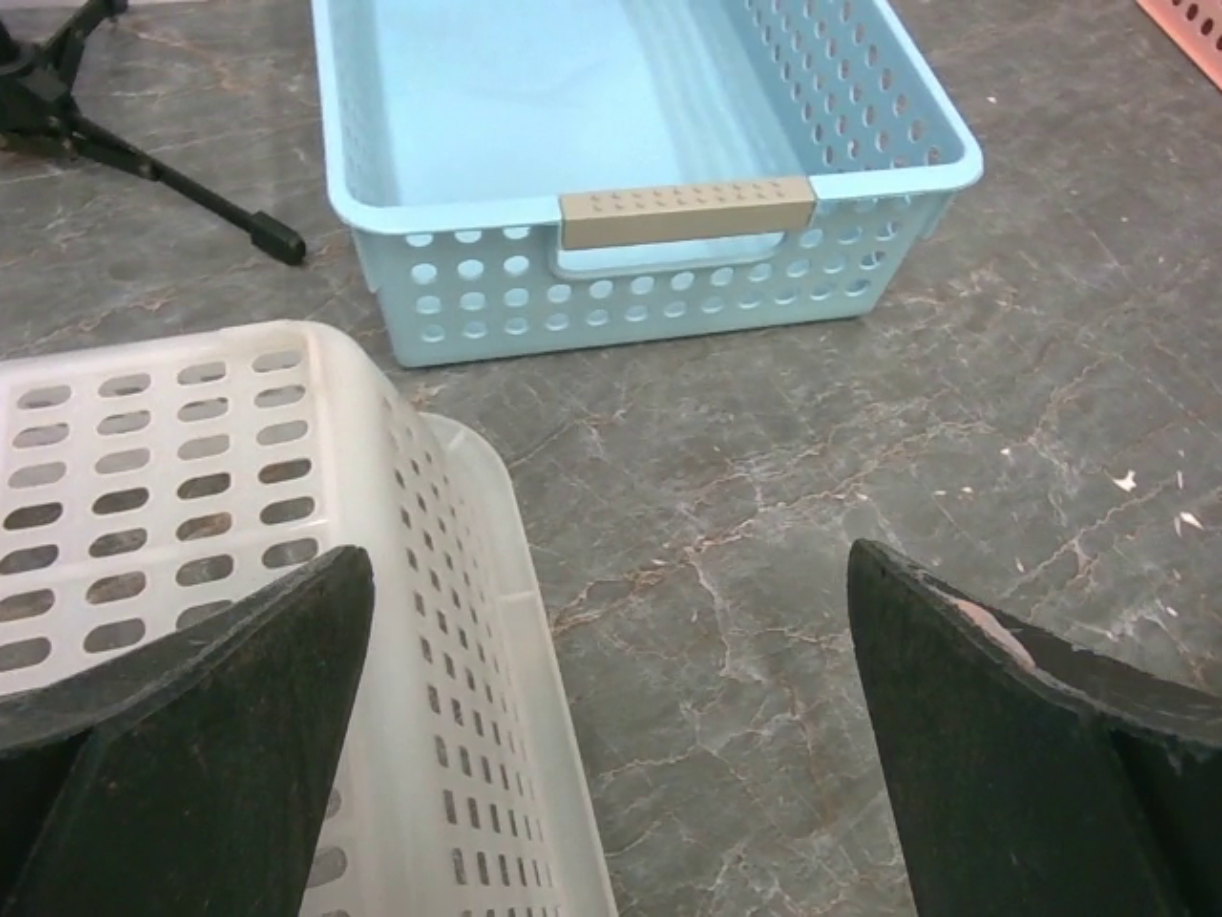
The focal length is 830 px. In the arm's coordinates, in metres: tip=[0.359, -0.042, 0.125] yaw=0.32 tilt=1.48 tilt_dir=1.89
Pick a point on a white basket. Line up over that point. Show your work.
White basket: pixel (56, 501)
Going straight down, the gripper lands at: (590, 740)
Gap right in the image ≈ -0.107 m
Gap up in the image ≈ 0.015 m
Image right, in the arm's axes = (cos(yaw), sin(yaw)) = (cos(0.32), sin(0.32)) = (0.949, 0.315)
Image up, in the arm's axes = (-sin(yaw), cos(yaw)) = (-0.315, 0.949)
Move = gap right · image right + gap up · image up = -0.107 · (0.949, 0.315) + 0.015 · (-0.315, 0.949) = (-0.106, -0.019) m
Goal = tip + move = (0.359, -0.042) + (-0.106, -0.019) = (0.253, -0.061) m
Length of the move = √((-0.106)² + (-0.019)²) = 0.108 m
Lined up before moving (within 0.02 m)? 0.108 ≥ 0.02, so no
